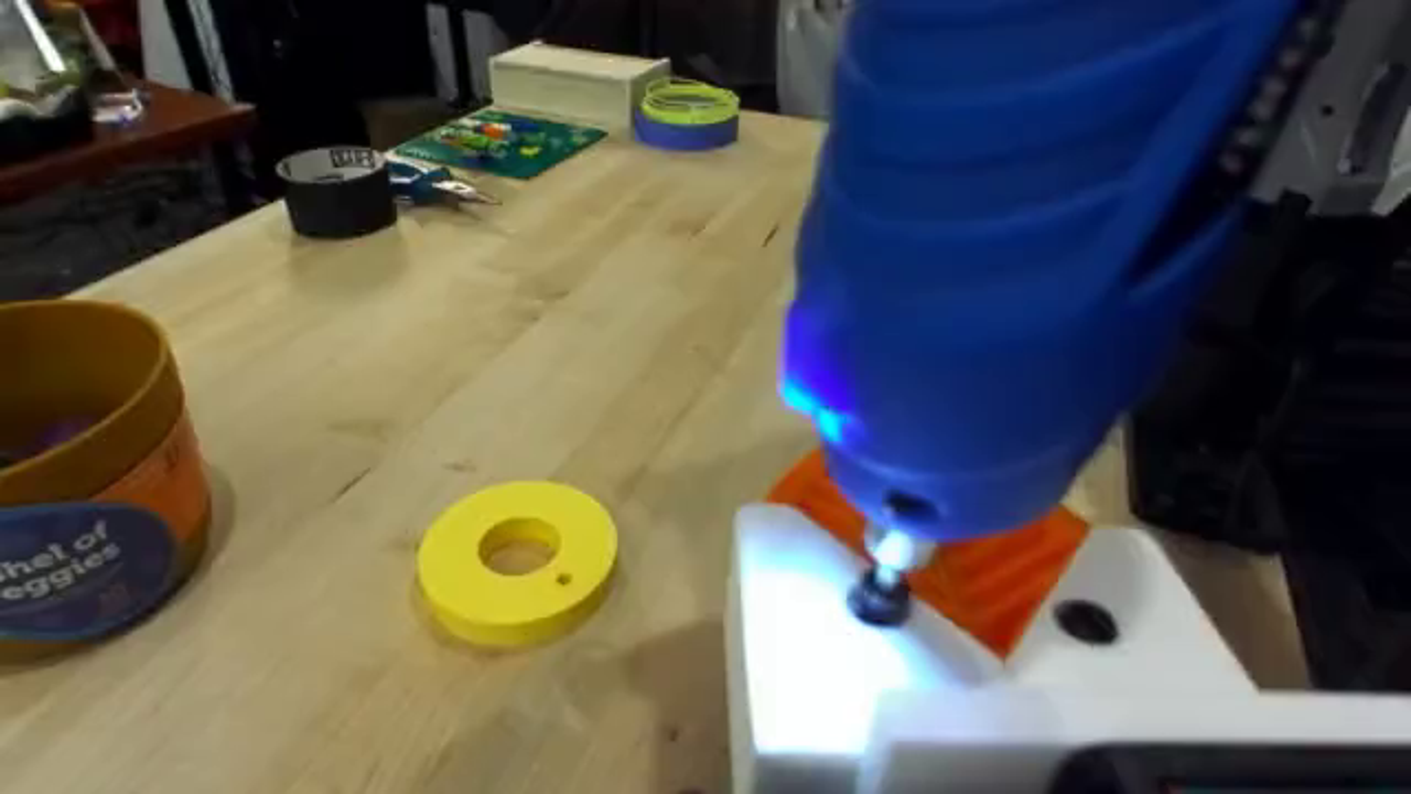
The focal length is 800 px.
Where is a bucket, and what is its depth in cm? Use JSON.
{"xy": [89, 473], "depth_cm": 29.5}
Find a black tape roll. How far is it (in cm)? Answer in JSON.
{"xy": [342, 186], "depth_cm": 64.1}
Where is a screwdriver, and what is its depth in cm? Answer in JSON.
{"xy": [1037, 245], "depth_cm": 10.2}
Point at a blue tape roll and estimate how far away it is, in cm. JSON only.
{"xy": [688, 135], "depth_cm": 86.1}
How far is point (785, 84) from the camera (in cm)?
163.1
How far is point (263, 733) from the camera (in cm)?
30.5
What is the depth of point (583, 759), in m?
0.301
